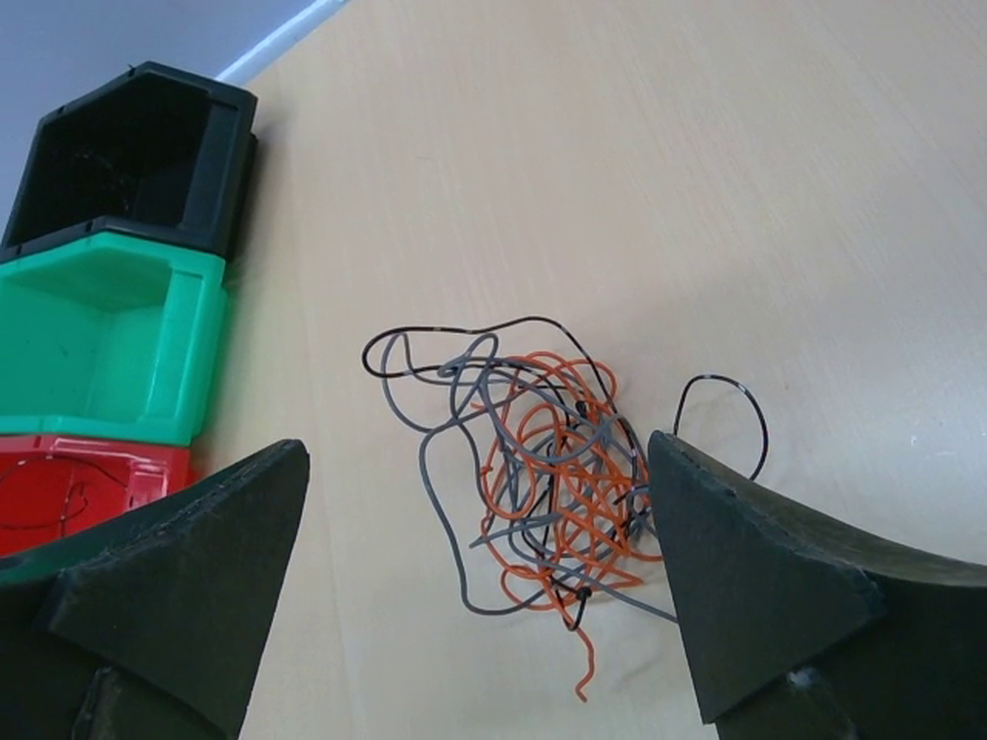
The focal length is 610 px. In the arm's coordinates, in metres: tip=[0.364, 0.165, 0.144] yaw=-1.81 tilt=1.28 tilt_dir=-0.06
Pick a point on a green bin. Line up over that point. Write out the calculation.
Green bin: at (111, 327)
Where the gripper would land: (630, 508)
Gap right in the picture ≈ -0.397 m
Gap up in the picture ≈ 0.169 m
Picture right, in the arm's axes = (cos(yaw), sin(yaw)) = (cos(-1.81), sin(-1.81)) = (-0.237, -0.972)
Picture up, in the arm's axes = (-sin(yaw), cos(yaw)) = (0.972, -0.237)
Move = gap right * picture right + gap up * picture up = -0.397 * (-0.237, -0.972) + 0.169 * (0.972, -0.237) = (0.258, 0.346) m
Target = tip + move = (0.364, 0.165) + (0.258, 0.346) = (0.622, 0.511) m
Length of the move = sqrt(0.258^2 + 0.346^2) = 0.432 m
Lined up already (within 0.02 m)? 0.432 >= 0.02, so no
